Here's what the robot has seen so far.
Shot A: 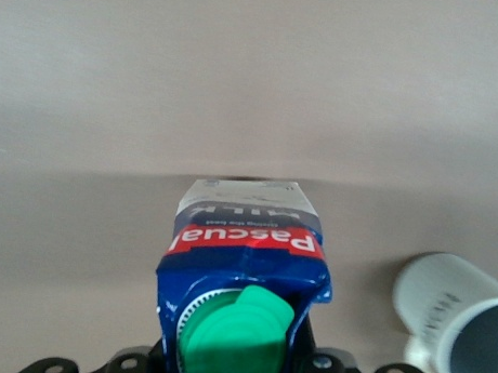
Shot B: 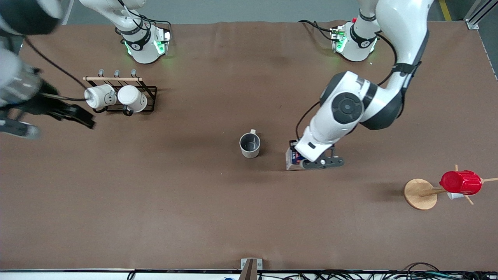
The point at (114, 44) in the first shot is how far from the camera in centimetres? 31.9
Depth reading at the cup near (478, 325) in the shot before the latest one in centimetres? 34.2
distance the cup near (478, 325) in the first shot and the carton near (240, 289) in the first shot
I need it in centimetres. 30.9
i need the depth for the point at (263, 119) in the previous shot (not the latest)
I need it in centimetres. 33.3
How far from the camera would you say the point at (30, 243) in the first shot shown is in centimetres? 34.6
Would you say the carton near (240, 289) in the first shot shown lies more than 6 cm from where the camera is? yes
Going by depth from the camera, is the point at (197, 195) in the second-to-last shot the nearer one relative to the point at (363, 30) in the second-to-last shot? yes
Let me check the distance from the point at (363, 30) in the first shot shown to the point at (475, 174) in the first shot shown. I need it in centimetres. 15.5
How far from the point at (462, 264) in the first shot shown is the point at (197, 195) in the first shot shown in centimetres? 24.7
